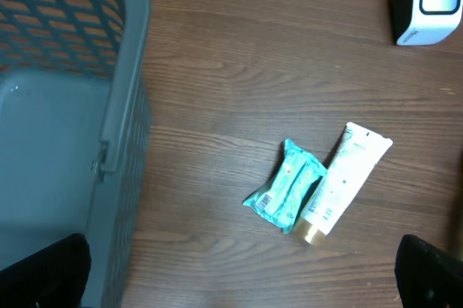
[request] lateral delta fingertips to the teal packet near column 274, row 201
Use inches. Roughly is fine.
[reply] Right 2 inches.
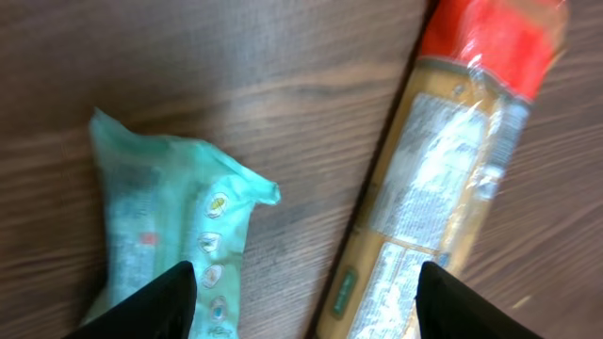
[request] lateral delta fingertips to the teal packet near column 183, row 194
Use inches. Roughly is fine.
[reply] Left 2 inches.
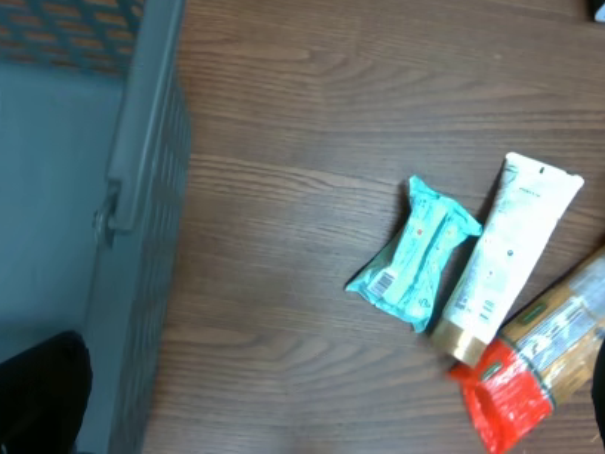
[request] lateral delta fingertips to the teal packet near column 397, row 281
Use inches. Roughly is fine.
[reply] Right 2 inches.
